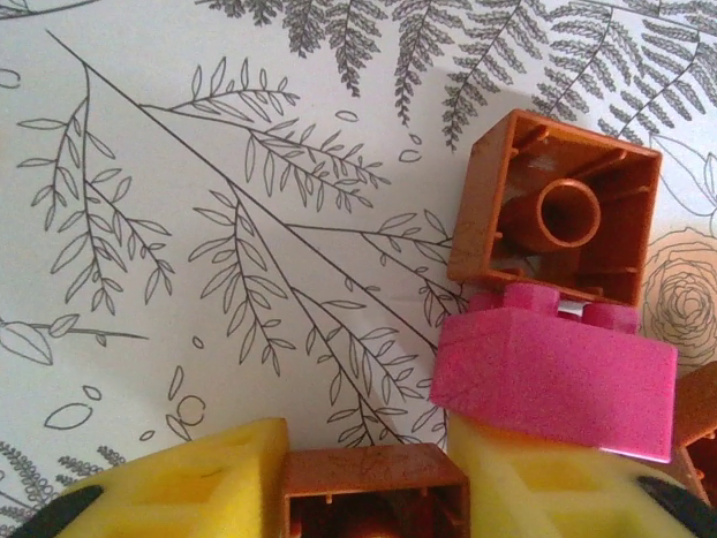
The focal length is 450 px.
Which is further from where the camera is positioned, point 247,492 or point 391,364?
point 391,364

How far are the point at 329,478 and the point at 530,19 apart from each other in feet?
0.376

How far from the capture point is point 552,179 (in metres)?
0.099

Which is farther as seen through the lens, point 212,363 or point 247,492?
point 212,363

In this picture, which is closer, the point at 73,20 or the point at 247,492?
the point at 247,492

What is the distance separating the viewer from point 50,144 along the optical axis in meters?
0.092

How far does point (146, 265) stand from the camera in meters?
0.094

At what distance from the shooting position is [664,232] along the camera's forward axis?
0.366 feet

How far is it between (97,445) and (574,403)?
0.296 feet

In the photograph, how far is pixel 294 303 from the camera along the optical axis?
0.319ft

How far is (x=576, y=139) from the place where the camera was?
0.085m

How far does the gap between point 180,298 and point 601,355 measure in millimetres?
80

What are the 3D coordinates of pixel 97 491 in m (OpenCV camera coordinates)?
(-0.037, 0.032, 0.063)

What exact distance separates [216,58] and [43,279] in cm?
5.9

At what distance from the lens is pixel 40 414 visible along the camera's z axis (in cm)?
8.9

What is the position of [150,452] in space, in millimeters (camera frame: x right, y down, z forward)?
(-43, 37, 91)

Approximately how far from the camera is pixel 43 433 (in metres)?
0.088
